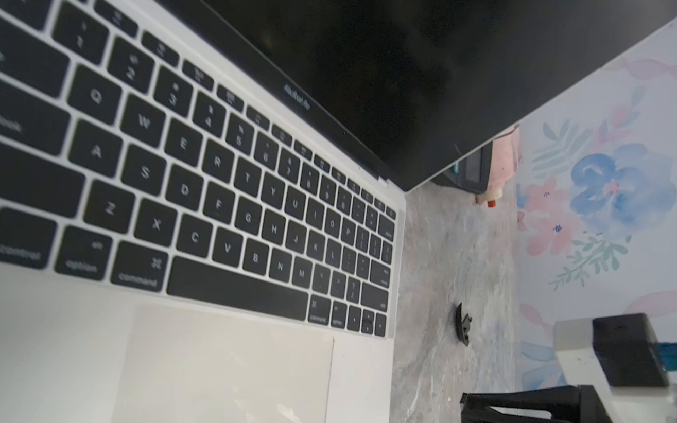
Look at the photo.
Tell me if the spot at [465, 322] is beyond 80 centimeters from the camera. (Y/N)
N
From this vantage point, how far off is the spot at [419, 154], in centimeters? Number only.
29.6
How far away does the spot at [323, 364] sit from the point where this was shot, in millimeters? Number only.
218
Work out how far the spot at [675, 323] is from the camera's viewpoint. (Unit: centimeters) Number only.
63.5
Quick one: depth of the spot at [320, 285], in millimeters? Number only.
224
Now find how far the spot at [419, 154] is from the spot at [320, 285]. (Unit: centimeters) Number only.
13.6
